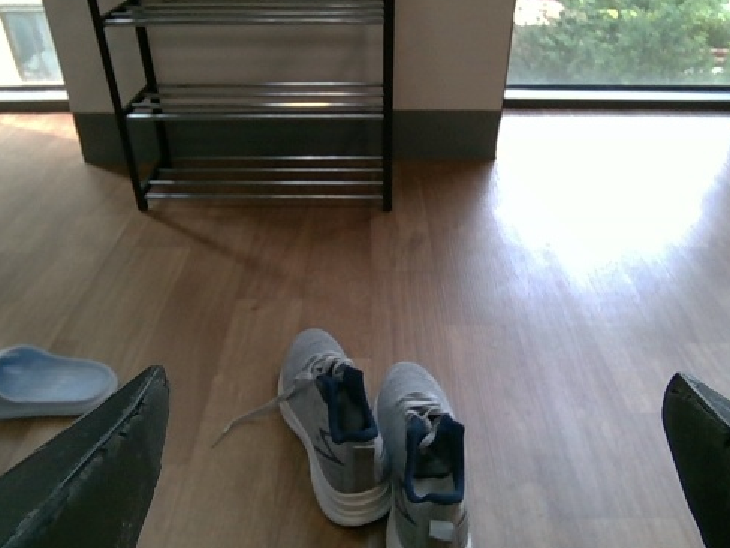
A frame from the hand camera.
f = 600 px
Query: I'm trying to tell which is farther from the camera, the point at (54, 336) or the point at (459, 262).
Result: the point at (459, 262)
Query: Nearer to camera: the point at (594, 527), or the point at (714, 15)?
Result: the point at (594, 527)
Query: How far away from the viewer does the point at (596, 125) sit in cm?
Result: 158.3 centimeters
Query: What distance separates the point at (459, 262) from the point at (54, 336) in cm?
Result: 64.4 centimeters
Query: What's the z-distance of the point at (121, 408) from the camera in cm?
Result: 8.6 centimeters
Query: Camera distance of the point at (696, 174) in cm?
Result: 132.6 centimeters
